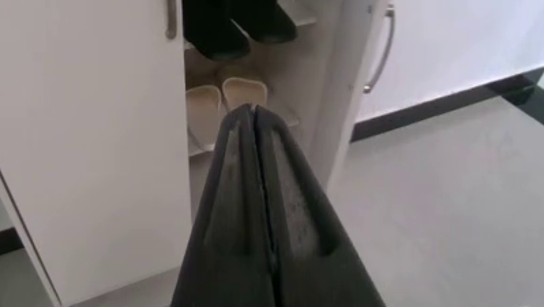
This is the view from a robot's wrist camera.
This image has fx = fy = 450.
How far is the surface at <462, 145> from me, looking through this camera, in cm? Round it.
approx. 131cm

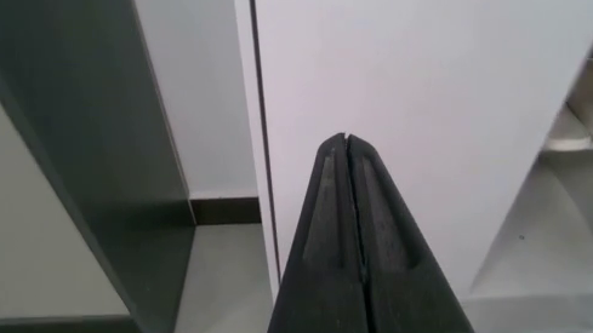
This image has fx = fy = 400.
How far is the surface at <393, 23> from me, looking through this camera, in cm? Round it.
approx. 26cm

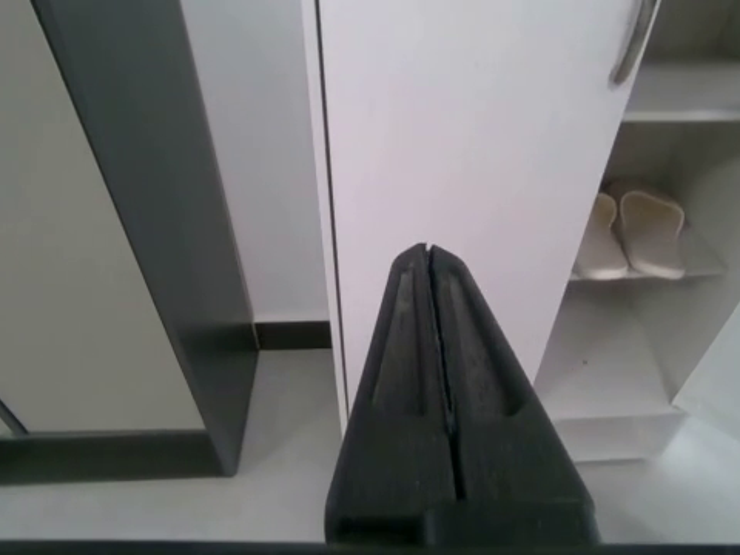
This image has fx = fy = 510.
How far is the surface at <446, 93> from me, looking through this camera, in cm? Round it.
approx. 39cm

